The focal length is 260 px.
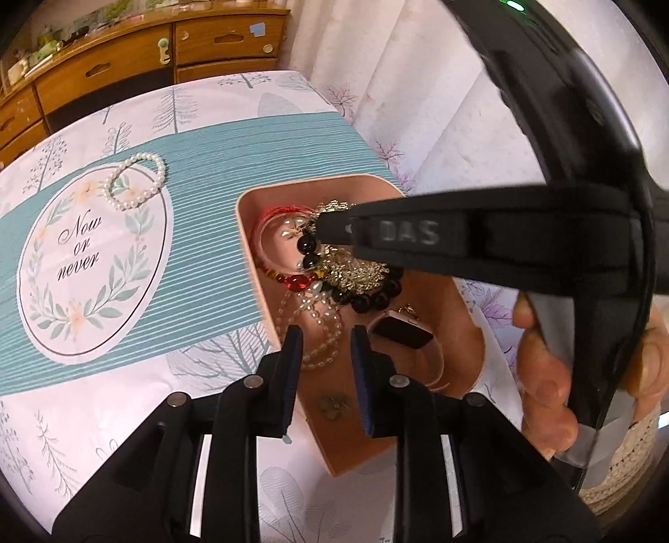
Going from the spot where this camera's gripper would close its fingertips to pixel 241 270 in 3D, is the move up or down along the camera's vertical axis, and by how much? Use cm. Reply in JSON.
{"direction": "up", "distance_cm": 2.9}

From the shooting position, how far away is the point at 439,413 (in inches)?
2.54

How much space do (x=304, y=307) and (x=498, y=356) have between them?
20.2 cm

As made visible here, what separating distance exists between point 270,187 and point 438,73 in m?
0.358

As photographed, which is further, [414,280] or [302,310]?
[414,280]

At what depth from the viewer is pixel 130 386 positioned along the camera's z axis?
0.121m

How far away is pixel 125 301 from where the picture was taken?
14.4cm

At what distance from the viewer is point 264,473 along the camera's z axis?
12.1 centimetres

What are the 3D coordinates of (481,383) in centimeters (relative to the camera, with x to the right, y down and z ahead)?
(14.1, 11.2, 18.6)

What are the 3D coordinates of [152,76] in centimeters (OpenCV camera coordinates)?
(-53.0, -56.2, 47.6)

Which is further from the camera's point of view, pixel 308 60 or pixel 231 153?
pixel 308 60

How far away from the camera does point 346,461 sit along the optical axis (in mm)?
103

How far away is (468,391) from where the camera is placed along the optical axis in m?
0.129

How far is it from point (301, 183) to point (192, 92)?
0.275 meters

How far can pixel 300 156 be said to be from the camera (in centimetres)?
25.2

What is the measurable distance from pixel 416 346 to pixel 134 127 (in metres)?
0.389

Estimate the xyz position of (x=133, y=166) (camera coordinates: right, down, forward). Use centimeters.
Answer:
(-20.1, -10.0, 19.5)

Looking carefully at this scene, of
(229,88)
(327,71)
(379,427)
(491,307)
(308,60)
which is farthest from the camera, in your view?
(308,60)

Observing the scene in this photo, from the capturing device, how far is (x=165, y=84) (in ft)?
1.746

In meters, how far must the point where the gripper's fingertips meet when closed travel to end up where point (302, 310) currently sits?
0.046

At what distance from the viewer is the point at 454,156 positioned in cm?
29.1

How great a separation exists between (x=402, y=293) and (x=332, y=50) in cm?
54.7

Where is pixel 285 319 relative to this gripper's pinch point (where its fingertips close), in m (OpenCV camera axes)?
(-0.029, 0.004, 0.038)

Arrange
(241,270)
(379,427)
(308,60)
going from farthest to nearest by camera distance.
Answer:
(308,60) > (241,270) > (379,427)

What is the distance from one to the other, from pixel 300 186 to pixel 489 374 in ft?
0.780

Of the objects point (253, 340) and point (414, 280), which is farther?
point (414, 280)

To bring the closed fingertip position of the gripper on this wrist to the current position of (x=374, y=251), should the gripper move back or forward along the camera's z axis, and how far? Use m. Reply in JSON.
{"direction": "back", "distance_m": 0.051}
